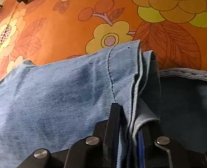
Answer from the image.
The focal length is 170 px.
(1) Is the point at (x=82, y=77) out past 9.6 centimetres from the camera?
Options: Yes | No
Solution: Yes
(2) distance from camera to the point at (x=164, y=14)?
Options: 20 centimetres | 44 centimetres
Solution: 20 centimetres
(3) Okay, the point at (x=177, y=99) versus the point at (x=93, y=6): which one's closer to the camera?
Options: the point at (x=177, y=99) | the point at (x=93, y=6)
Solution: the point at (x=177, y=99)
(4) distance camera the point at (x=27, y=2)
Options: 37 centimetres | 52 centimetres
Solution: 37 centimetres
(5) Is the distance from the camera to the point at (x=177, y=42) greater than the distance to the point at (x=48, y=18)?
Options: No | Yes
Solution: No
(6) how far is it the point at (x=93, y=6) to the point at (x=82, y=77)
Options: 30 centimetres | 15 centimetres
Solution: 15 centimetres
